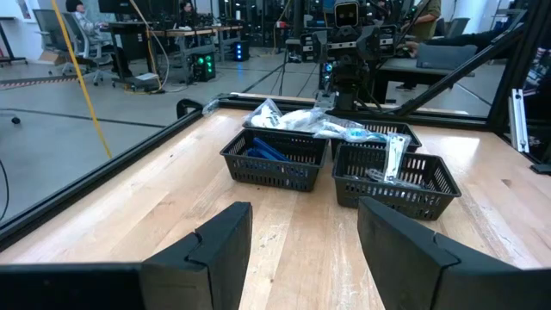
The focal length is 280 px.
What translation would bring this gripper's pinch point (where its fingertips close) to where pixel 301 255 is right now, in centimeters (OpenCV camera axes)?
(1.7, 9.1, 20.4)

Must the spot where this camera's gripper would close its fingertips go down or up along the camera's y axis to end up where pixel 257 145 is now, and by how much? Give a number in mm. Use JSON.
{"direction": "up", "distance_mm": 41}

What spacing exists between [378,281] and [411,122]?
2.280 feet

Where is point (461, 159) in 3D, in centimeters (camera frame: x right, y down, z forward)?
(35.2, 0.4, 53.1)

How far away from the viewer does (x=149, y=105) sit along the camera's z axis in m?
3.626

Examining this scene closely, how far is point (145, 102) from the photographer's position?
3.740 meters

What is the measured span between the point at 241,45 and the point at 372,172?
5945 mm

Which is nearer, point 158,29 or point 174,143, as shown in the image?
point 174,143

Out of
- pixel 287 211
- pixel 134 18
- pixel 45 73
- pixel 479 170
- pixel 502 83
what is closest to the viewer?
pixel 287 211

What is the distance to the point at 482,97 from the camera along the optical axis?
3567 millimetres

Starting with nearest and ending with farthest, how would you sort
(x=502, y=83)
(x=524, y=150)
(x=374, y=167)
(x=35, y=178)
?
(x=374, y=167), (x=524, y=150), (x=502, y=83), (x=35, y=178)

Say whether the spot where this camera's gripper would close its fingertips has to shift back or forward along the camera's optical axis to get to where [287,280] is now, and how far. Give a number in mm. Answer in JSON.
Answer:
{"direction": "forward", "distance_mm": 174}

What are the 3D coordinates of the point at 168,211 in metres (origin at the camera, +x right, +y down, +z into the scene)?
(-0.149, 0.073, 0.379)

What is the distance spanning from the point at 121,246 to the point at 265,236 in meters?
0.167

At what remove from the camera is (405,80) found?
1.128 metres

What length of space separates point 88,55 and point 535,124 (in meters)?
5.432

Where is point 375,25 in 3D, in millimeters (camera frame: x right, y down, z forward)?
(190, -257, 538)

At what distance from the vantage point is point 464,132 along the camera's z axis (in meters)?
0.664

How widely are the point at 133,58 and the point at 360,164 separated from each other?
4919 millimetres

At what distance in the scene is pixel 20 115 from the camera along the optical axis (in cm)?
319.9

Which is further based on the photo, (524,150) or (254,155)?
(524,150)

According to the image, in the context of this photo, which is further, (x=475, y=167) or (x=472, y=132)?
(x=472, y=132)

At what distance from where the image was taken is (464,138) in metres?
0.630

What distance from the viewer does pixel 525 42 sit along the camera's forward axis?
1.894 feet

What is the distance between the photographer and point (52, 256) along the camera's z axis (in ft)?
0.998

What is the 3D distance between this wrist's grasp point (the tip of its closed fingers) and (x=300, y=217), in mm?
271

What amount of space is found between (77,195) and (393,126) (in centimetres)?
55.4
